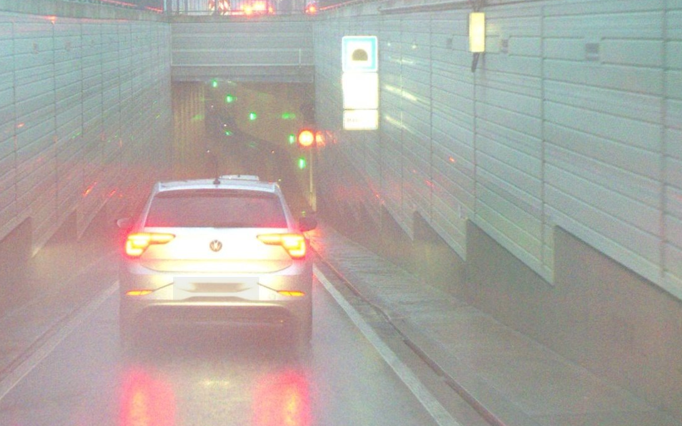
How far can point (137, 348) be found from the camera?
57.2 feet

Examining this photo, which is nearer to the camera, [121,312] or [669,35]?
[669,35]

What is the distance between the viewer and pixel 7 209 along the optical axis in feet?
66.1

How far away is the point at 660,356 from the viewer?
13.4 m

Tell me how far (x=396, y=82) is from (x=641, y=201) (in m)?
23.2

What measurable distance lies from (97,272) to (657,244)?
571 centimetres

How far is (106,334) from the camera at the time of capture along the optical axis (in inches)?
695

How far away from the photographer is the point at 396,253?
123 ft

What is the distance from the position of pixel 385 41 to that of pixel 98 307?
66.1 ft

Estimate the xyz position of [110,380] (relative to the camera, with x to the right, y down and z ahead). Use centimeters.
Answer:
(-191, 138, 1767)

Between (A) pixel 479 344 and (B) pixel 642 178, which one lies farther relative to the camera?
(A) pixel 479 344

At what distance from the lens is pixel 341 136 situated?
3733 cm

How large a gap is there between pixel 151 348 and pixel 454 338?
20.0 metres

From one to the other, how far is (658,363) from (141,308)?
5533 mm

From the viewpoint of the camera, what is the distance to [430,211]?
99.9ft

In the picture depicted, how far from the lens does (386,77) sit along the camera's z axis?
37.3m

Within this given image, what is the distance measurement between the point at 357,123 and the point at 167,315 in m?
19.8

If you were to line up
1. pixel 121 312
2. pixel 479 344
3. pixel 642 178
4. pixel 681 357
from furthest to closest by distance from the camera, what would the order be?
pixel 479 344 → pixel 121 312 → pixel 642 178 → pixel 681 357

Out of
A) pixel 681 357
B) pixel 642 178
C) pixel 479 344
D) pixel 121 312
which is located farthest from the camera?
pixel 479 344

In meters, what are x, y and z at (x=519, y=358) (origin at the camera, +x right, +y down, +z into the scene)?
(3.08, 2.49, 37.08)

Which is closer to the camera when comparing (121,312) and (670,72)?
(670,72)

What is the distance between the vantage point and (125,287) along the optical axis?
1778 centimetres

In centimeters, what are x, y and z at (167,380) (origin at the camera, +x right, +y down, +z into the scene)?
(-144, 138, 1771)
